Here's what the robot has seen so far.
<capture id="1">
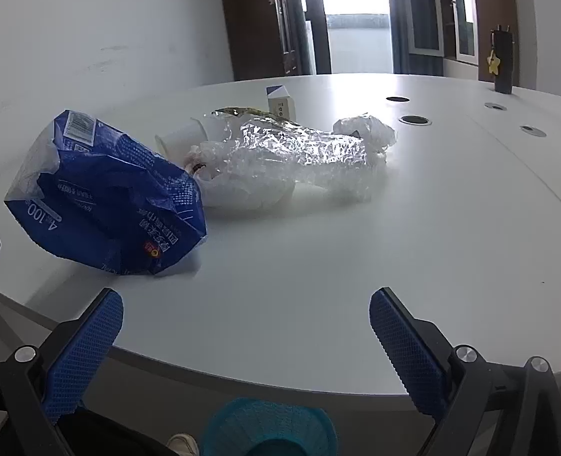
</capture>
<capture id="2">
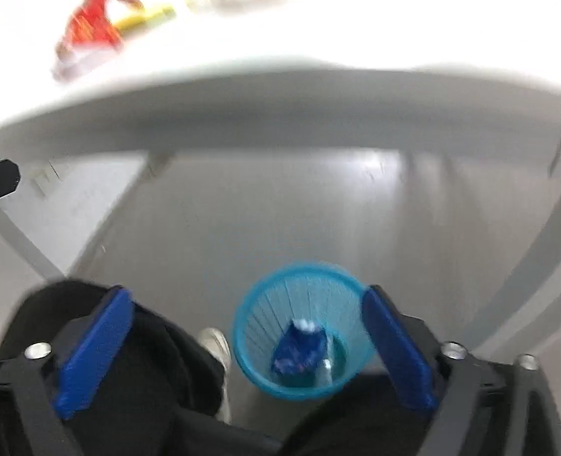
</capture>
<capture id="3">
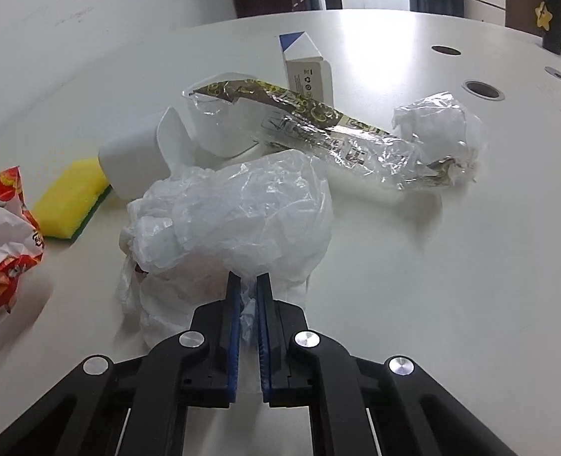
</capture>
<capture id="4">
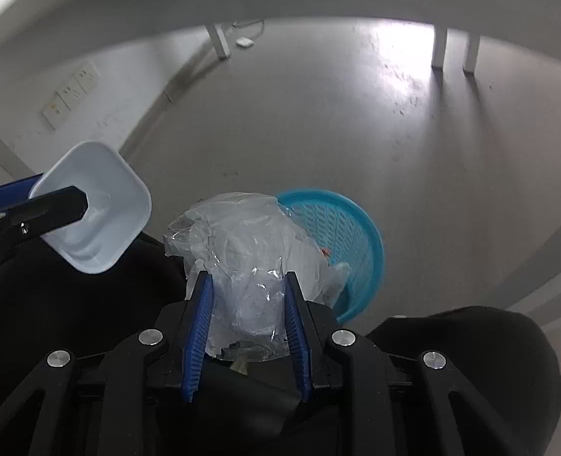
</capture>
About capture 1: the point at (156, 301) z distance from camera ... 198 millimetres
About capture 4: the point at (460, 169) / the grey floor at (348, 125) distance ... 382 millimetres
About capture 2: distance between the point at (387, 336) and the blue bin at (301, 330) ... 570 millimetres
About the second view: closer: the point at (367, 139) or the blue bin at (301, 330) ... The point at (367, 139)
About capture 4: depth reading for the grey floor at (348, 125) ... 939 millimetres
